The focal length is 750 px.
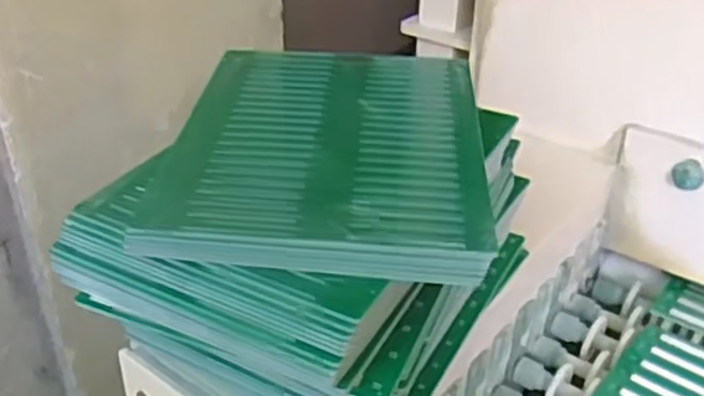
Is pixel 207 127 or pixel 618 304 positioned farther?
pixel 618 304

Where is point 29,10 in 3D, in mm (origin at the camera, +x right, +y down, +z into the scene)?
(-247, -144, 568)

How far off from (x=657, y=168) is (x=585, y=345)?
0.528ft

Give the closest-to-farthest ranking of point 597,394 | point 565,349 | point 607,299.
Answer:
point 597,394, point 565,349, point 607,299

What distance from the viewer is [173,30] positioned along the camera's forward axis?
69.3 cm

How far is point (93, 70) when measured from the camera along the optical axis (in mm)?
634

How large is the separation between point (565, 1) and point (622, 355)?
11.32 inches

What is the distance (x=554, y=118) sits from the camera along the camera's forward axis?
0.673 m

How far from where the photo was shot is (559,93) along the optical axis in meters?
0.664

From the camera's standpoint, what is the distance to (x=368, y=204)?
1.118ft

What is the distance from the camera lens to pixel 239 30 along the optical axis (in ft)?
2.524

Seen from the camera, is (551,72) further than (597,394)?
Yes

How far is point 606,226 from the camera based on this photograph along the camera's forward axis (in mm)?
674

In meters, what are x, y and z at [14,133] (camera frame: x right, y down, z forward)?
(-0.273, -0.052, 0.594)

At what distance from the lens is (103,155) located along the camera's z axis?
671mm

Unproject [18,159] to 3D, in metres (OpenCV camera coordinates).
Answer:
(-0.276, -0.032, 0.606)

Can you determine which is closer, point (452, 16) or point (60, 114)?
point (60, 114)

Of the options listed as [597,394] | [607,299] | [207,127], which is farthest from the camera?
[607,299]

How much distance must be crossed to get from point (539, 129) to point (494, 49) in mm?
82

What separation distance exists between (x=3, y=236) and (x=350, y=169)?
0.411 m

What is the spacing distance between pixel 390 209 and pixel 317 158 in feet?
0.177

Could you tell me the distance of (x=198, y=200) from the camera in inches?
13.41
